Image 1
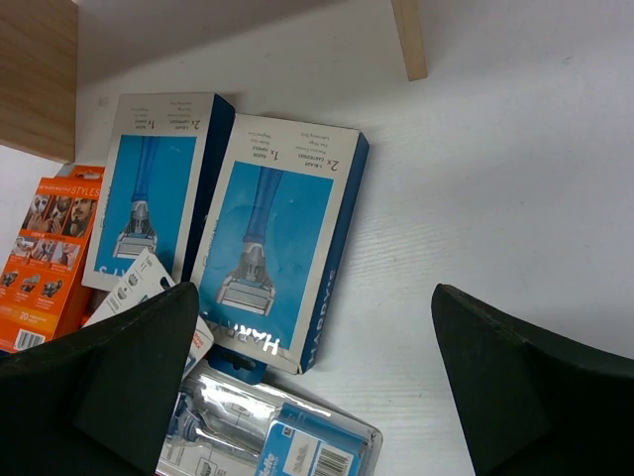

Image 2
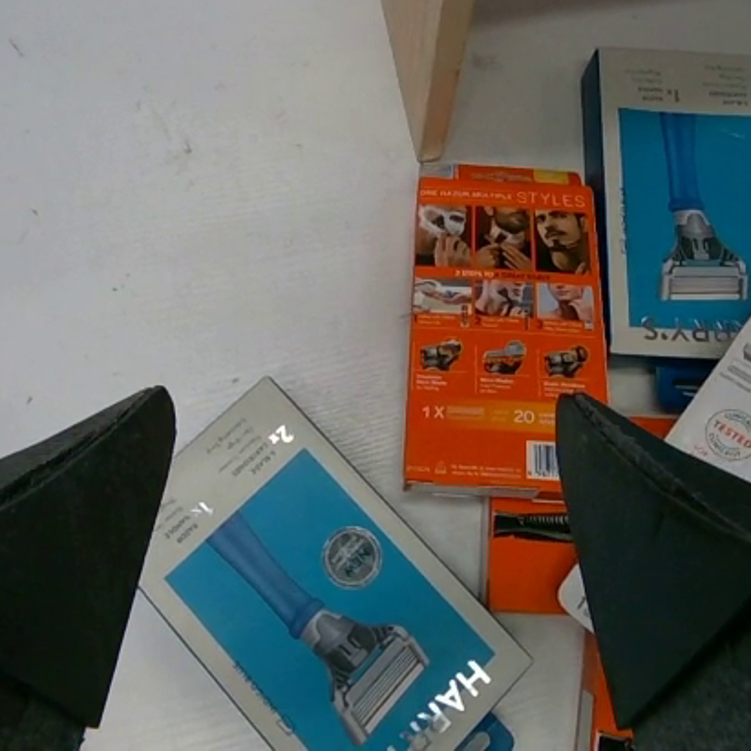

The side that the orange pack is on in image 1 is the left.
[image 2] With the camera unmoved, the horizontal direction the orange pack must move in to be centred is left.
